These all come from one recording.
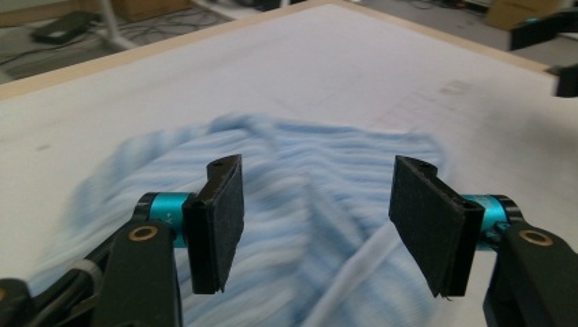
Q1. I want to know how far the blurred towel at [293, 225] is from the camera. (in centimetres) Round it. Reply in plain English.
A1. Roughly 20 cm.

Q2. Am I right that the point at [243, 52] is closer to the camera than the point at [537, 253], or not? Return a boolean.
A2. false

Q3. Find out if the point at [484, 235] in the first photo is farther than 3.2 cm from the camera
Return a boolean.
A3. true

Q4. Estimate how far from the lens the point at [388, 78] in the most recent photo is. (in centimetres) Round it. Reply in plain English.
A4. It's about 37 cm away.

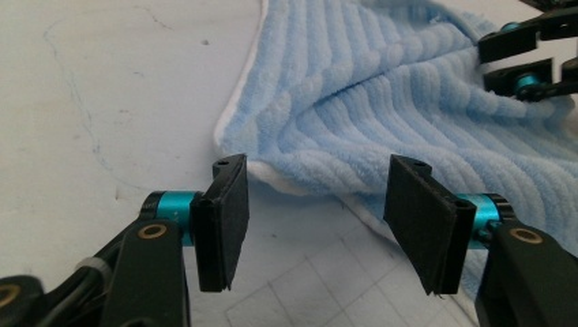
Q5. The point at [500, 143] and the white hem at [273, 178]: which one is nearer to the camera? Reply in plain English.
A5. I'd say the white hem at [273, 178].

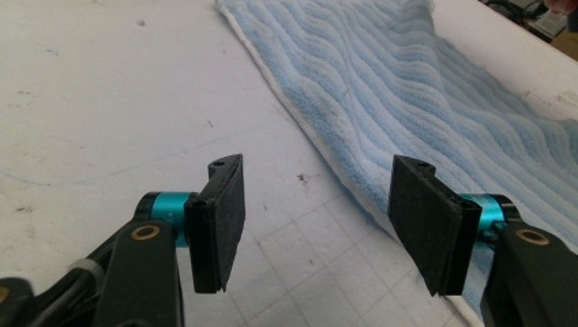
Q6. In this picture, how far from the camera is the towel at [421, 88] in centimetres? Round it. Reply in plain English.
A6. The depth is 23 cm.

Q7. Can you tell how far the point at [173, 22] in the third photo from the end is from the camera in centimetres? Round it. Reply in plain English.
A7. About 207 cm.

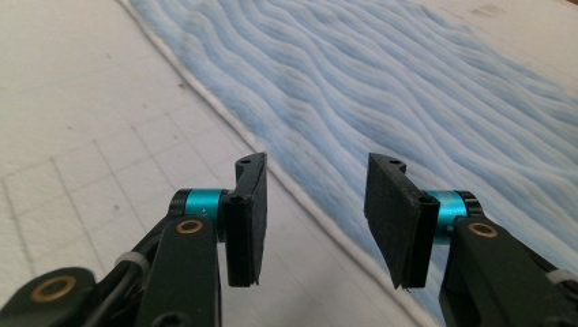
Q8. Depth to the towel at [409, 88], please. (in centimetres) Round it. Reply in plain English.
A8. The depth is 22 cm.

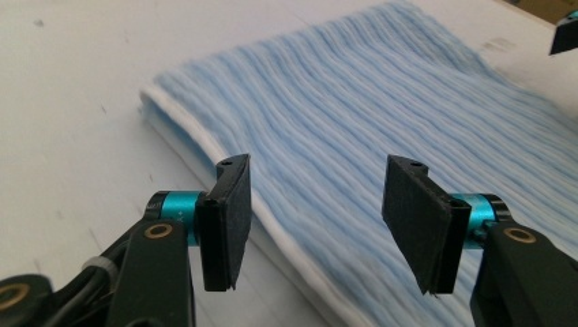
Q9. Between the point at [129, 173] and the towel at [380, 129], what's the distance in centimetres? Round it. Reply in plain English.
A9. approx 15 cm

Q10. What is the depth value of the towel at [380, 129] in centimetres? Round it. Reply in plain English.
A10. About 20 cm.

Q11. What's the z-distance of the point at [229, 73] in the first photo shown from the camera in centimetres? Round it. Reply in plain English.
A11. It's roughly 34 cm from the lens.

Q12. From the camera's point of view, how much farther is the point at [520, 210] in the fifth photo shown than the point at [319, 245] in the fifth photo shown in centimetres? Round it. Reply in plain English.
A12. About 4 cm further away.

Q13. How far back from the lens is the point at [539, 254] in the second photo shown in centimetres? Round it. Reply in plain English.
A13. The depth is 6 cm.

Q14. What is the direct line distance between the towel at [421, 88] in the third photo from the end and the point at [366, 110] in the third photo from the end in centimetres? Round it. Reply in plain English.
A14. About 6 cm, straight-line.

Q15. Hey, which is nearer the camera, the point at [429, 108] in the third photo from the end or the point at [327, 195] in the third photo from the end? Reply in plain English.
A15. The point at [327, 195] in the third photo from the end, it seems.

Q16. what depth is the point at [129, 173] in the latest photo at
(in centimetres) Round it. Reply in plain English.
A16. Its depth is about 14 cm.

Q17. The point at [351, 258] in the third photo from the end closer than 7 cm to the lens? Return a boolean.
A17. false

